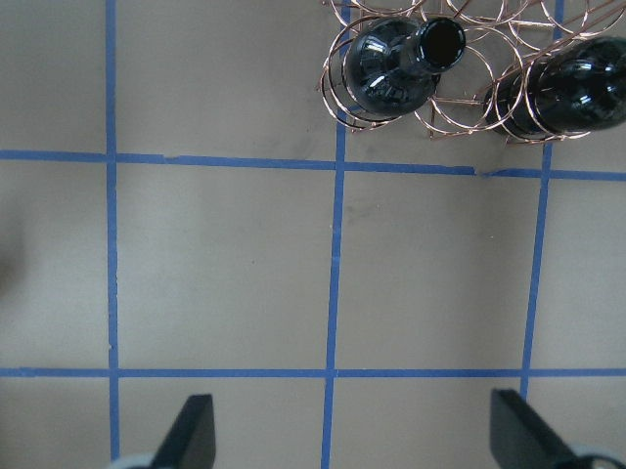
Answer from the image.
Give the end-effector-frame move to the bottle at (x=396, y=58), all three parts. Answer in centimeters. -> right by 4.2 cm, up by 15.8 cm and forward by 15.9 cm
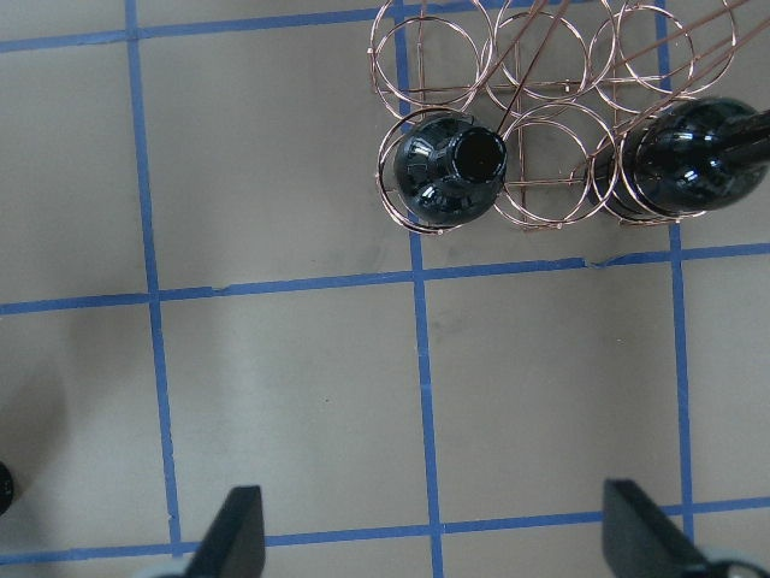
Give the end-effector-frame move to the bottle at (x=450, y=159), all three parts. Answer in centimeters. -> right by 1.7 cm, up by 10.6 cm and forward by 11.2 cm
